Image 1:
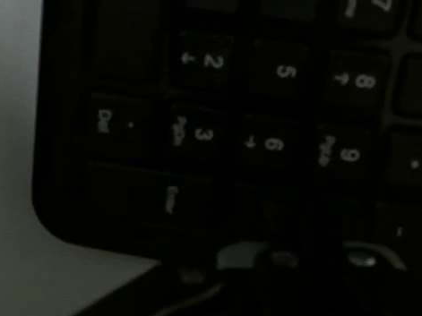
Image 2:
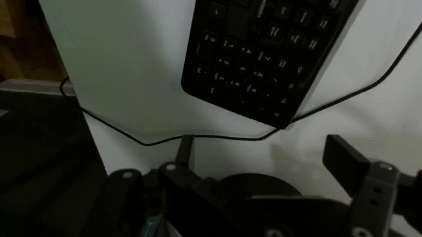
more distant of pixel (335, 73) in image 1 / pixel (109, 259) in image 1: Pixel (109, 259) in image 1.
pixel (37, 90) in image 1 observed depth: 19 cm.
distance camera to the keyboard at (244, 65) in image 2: 25 cm.
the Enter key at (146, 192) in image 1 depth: 18 cm.
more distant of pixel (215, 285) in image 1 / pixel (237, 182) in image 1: Pixel (237, 182) in image 1.
